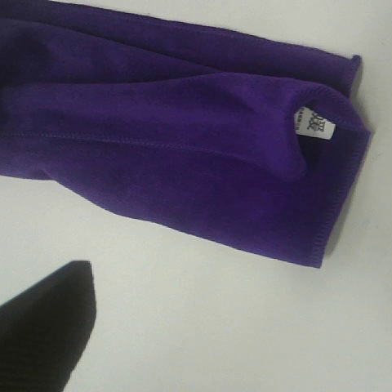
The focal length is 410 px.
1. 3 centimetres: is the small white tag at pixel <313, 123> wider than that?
nope
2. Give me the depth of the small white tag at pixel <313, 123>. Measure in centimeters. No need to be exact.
25 centimetres
